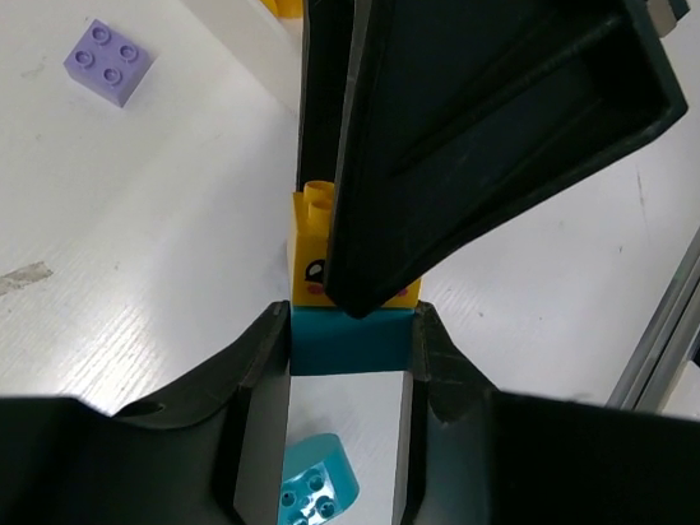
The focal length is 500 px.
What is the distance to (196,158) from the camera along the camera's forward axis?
0.997ft

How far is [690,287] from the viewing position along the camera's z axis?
427mm

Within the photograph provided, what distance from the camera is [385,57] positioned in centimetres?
9.2

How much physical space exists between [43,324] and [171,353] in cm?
6.9

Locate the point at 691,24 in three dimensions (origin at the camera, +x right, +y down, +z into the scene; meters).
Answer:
(0.307, -0.214, 0.442)

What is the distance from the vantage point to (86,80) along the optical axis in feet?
0.903

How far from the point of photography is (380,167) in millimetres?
102

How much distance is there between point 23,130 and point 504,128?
0.909ft

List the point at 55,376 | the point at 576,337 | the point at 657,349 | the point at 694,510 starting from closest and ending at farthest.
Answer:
the point at 694,510, the point at 55,376, the point at 576,337, the point at 657,349

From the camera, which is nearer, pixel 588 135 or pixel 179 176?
pixel 588 135

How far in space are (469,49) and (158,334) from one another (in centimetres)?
25.4

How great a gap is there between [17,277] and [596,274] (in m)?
0.398

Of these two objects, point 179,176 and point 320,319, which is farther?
point 179,176

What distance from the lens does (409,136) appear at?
0.101 metres

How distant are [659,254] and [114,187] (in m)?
0.422

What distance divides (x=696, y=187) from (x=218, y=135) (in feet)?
1.342

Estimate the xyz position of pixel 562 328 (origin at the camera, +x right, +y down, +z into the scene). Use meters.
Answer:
(0.165, 0.051, 0.384)

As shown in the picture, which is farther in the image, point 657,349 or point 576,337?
point 657,349

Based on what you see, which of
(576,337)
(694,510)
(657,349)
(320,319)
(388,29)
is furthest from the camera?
(657,349)

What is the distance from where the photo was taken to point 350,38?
14.5 cm

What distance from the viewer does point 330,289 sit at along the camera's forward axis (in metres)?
0.114

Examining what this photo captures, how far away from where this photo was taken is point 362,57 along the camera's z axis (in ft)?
0.303

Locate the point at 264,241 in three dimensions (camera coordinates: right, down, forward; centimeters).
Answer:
(-5.3, -1.3, 31.5)
